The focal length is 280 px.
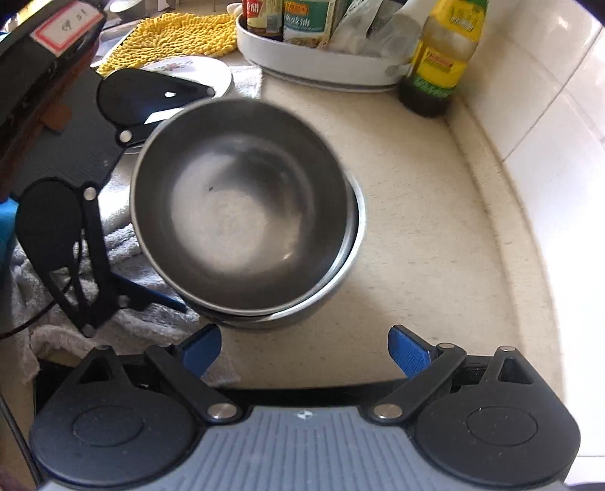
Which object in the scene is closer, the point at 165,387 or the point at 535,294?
the point at 165,387

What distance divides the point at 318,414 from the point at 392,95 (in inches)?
16.87

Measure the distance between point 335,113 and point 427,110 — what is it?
0.135m

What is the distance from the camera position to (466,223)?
0.903ft

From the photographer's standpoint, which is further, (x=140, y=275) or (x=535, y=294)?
(x=535, y=294)

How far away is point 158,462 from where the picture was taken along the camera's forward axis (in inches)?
1.48

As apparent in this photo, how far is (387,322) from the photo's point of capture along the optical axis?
0.218m

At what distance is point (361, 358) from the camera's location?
20.3 centimetres

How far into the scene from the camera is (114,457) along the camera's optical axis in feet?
0.115

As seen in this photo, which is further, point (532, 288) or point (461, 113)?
point (461, 113)

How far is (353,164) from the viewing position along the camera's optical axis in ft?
0.915

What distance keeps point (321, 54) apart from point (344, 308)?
0.944 feet

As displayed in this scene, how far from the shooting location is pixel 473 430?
45mm

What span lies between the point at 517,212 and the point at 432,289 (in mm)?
155

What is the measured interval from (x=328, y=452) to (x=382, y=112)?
1.255 feet

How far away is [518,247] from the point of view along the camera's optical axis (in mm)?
252

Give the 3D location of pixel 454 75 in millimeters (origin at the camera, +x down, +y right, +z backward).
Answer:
(-231, 192, -258)

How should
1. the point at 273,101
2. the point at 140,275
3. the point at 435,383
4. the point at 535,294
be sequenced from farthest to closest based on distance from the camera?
the point at 273,101
the point at 535,294
the point at 140,275
the point at 435,383

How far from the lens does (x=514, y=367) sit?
0.068 metres

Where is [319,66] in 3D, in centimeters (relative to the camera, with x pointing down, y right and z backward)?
(-23.7, 2.3, -28.6)

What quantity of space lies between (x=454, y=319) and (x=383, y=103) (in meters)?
0.297

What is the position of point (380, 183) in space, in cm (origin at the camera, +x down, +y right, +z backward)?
(-7.9, 8.1, -27.4)

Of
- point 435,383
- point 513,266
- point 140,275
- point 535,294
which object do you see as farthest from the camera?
point 513,266
